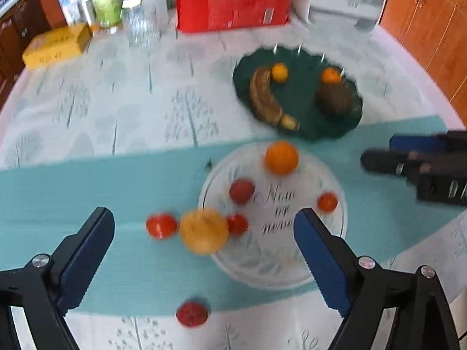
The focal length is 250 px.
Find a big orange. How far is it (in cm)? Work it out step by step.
Position in the image: (281, 158)
Endpoints: (281, 140), (281, 175)
Span in pixels = 175 - 140 = 35 px
True span: about 4.6 cm
Distance from the camera = focal length * true span / span in pixels = 250 * 4.6 / 35 = 32.9 cm
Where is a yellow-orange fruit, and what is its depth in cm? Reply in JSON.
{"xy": [203, 230], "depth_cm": 23.8}
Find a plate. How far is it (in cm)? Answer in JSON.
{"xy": [298, 98], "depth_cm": 39.9}
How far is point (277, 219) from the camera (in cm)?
29.0
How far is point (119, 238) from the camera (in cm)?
28.4
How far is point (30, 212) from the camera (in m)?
0.302
